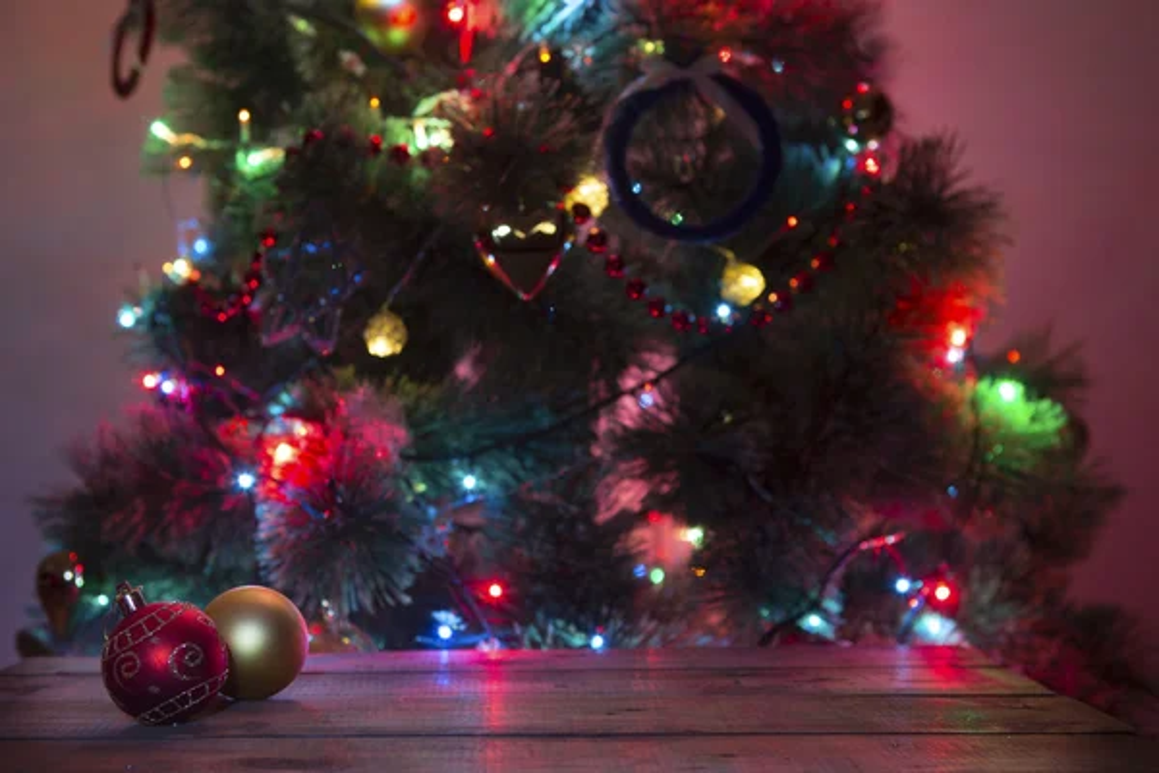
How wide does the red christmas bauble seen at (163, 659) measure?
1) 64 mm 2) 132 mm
1
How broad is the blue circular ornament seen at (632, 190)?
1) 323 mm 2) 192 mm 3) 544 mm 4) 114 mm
4
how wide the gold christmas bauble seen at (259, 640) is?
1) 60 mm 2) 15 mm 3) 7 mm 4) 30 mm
1
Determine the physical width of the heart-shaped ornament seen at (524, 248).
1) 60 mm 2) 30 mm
1
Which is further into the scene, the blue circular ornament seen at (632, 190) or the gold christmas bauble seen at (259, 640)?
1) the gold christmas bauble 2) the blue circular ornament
2
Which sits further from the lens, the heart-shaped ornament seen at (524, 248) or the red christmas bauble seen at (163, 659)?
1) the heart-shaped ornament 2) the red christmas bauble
1
